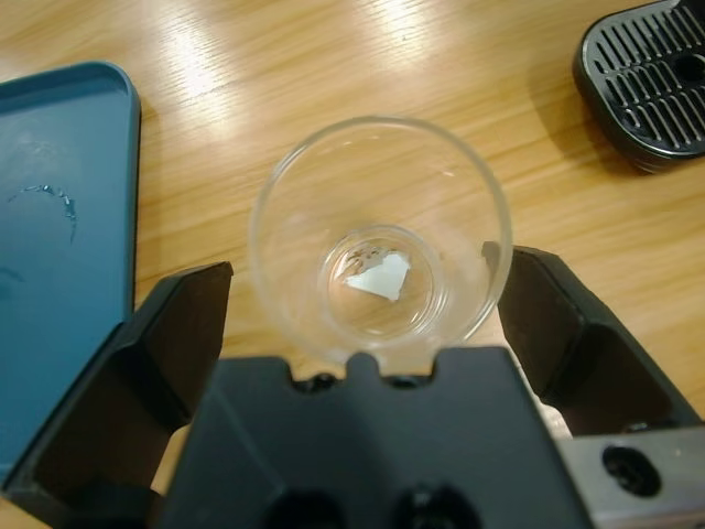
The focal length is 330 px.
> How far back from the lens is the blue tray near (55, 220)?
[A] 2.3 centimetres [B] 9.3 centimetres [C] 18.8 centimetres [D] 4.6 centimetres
[C]
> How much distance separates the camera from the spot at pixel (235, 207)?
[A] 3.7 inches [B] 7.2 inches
[B]
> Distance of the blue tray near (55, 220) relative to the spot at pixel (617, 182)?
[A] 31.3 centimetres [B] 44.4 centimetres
[A]
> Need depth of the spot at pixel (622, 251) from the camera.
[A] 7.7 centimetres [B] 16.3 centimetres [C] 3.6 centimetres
[B]
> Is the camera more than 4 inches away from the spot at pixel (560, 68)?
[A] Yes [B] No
[A]
